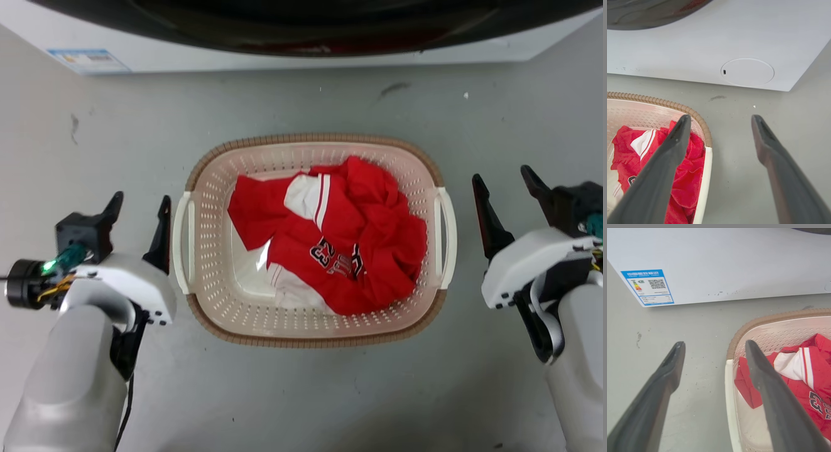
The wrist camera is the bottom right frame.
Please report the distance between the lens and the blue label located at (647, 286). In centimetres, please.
29.5cm

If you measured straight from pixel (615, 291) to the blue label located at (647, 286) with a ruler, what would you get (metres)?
0.184m

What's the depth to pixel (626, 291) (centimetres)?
40.8cm

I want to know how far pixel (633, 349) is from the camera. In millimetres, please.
358mm

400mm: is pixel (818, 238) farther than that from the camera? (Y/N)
N

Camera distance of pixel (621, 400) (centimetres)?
32.0cm

